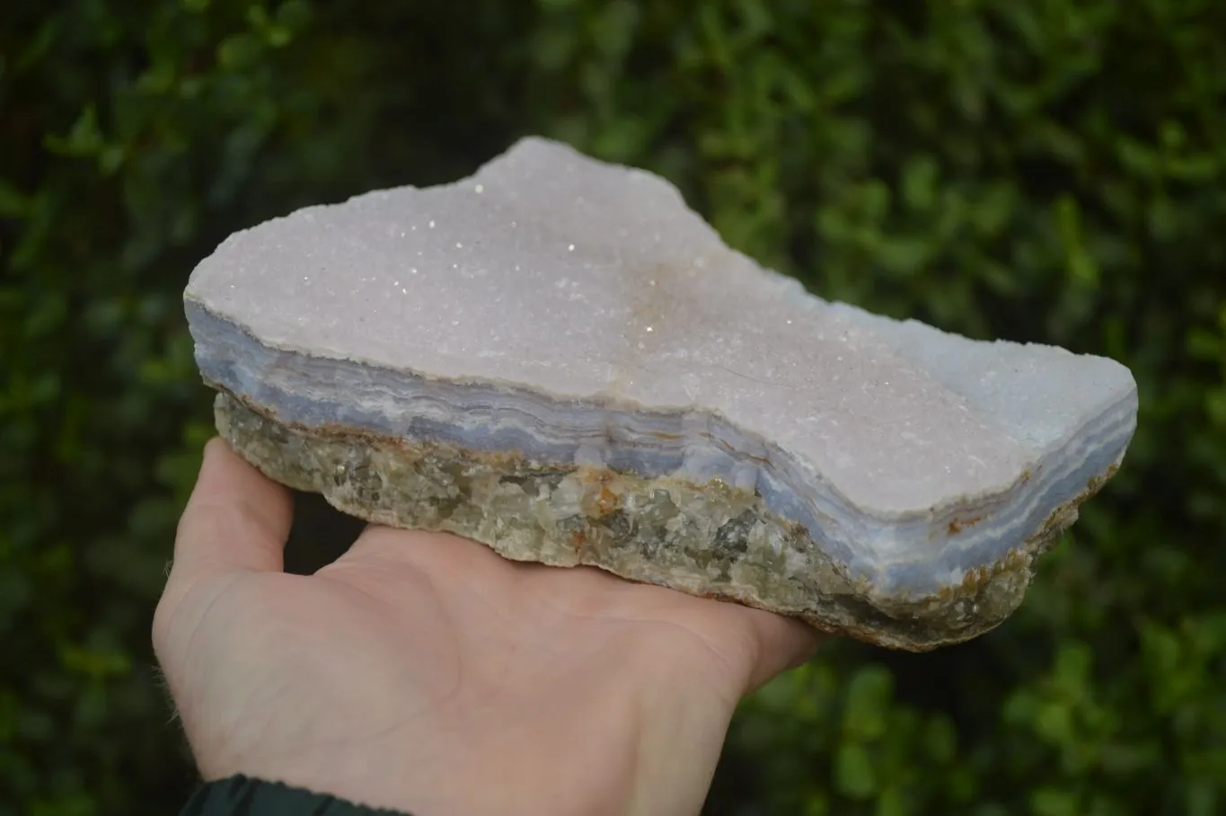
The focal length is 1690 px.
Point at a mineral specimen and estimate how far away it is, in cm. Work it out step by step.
Position in the image: (648, 403)
Endpoints: (185, 294), (1082, 500)
Size in pixels = √((1082 − 185)² + (500 − 294)²) = 920 px
Physical size ≈ 16.5 cm
Depth = focal length × physical size ÷ size in pixels = 1690 × 16.5 ÷ 920 = 30.3 cm
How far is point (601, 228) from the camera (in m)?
0.344
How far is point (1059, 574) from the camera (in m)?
0.385
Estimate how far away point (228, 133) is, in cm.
35.7
